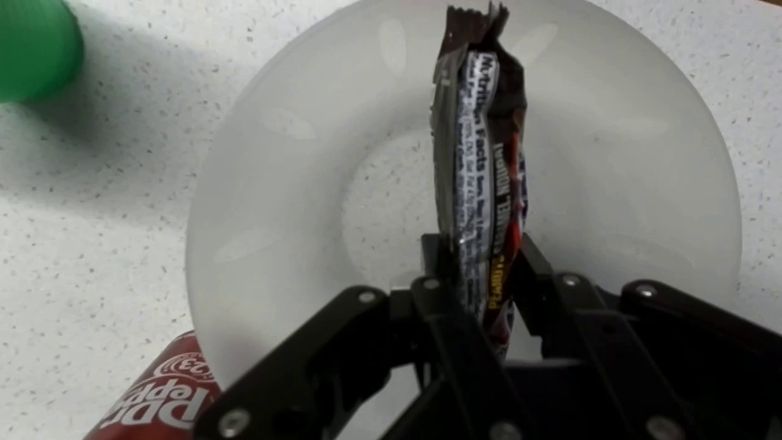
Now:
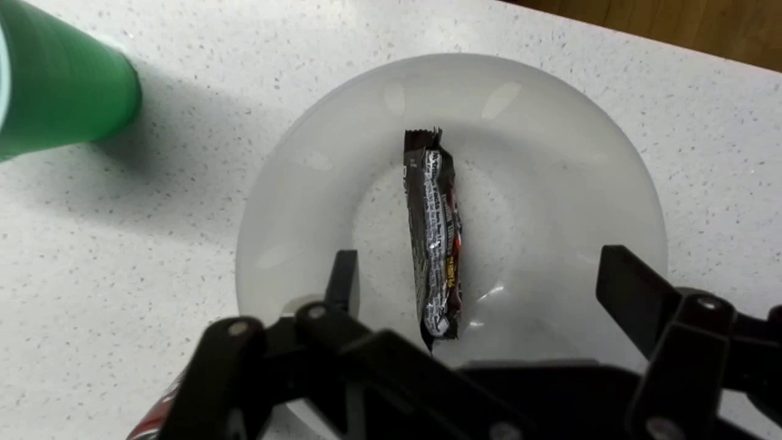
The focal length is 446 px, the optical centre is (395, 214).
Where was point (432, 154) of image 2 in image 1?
moved
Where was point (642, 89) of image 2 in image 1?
[692, 47]
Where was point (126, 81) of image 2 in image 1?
[60, 27]
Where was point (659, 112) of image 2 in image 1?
[711, 75]
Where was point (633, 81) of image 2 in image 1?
[682, 37]
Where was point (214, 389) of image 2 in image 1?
on the gripper
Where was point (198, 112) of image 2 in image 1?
[154, 68]
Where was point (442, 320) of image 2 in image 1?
moved
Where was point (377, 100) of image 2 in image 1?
[372, 43]
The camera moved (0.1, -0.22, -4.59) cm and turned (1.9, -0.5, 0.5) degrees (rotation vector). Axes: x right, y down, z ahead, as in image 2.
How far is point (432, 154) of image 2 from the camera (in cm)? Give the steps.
In image 1: it moved, so can't triangulate
Estimated depth ≈ 24.1 cm
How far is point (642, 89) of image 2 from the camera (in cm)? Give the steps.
In image 1: (692, 47)
Lens distortion: small
Without the rotation = (692, 47) rotated by (-1.9, 0.5, -0.5) degrees = (693, 60)
Disparity in x = 693 − 642 = 51 px
Pixels from centre = 693 − 395 = 298 px
Depth = (focal length × move right − pixels from centre × move ahead) ÷ disparity = (446 × 0.1 − 298 × (-4.59)) ÷ 51 = (44.6 − (-1367.82)) ÷ 51 = 1412.42 ÷ 51 = 27.7 cm
